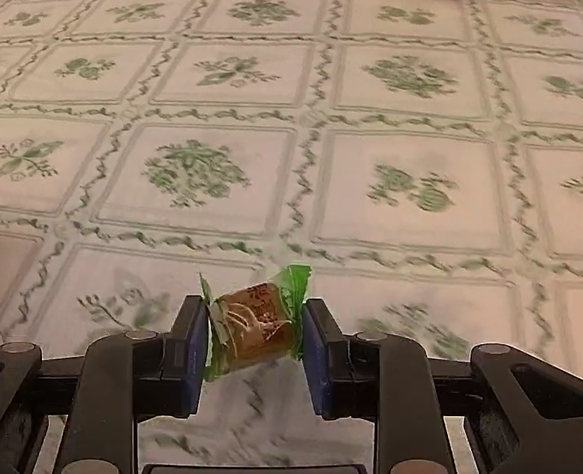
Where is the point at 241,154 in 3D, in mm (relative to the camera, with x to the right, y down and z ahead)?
(-24, -40, 272)

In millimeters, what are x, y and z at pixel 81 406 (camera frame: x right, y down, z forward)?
(-29, 24, 73)

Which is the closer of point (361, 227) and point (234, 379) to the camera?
point (234, 379)

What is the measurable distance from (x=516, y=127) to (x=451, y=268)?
0.104 metres

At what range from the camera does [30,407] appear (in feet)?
0.262

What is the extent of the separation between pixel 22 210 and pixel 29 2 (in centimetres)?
28.6

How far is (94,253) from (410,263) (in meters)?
0.132

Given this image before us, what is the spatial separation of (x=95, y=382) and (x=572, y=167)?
24.9cm

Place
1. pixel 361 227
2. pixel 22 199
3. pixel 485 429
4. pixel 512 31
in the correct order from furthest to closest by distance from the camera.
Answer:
pixel 512 31, pixel 22 199, pixel 361 227, pixel 485 429

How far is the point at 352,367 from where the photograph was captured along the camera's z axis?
100 millimetres

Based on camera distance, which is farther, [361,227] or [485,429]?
[361,227]

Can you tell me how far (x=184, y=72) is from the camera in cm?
32.5

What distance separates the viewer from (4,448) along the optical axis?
0.066 metres

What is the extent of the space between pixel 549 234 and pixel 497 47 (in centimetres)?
16.1

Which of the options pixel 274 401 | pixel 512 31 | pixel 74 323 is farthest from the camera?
pixel 512 31

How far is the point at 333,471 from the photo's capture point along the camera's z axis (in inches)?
2.44

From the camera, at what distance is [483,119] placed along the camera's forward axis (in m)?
0.280

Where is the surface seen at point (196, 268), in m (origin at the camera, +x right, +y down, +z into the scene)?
(-0.038, 0.013, 0.225)

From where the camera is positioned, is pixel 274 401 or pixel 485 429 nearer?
pixel 485 429

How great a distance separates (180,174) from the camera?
0.265m

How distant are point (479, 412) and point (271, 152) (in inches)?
8.04

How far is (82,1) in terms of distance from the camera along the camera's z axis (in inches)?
16.68

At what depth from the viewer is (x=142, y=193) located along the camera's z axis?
257 millimetres
